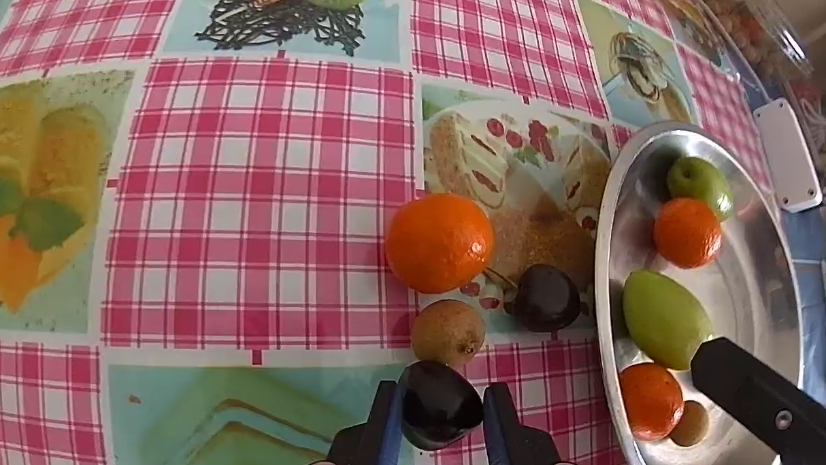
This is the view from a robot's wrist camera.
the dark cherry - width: 2.9 centimeters
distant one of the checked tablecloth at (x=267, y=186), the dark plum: the checked tablecloth
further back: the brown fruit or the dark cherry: the dark cherry
